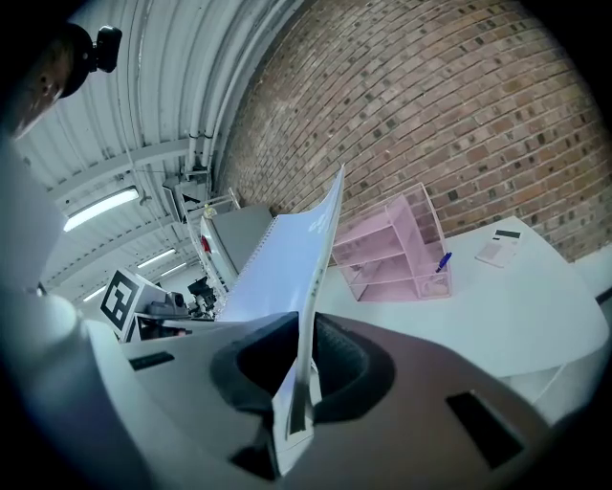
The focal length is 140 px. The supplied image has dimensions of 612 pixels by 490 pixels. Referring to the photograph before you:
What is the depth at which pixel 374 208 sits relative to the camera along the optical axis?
0.71 metres

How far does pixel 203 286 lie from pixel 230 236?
571.9 centimetres

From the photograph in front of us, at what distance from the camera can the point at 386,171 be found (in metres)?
0.60

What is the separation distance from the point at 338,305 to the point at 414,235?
39.8 centimetres

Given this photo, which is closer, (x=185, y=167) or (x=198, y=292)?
(x=185, y=167)

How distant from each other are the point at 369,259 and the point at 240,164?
160.9 cm

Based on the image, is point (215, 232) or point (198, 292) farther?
point (198, 292)

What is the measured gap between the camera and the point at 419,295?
322 millimetres

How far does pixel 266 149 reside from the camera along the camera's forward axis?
1051mm

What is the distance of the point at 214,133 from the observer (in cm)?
115.3

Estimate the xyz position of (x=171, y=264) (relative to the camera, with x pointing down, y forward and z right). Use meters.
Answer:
(0.783, 3.928, -4.631)

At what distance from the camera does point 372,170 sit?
63.8 centimetres

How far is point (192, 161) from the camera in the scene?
1.33m

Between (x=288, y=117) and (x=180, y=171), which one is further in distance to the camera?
(x=180, y=171)

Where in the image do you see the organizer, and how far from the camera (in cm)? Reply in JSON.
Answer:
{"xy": [392, 250], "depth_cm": 35.4}

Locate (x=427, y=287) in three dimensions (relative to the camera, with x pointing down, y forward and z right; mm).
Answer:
(126, 320, 340)

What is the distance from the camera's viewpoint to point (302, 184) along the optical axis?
0.96 meters

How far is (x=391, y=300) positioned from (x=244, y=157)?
164.6 centimetres
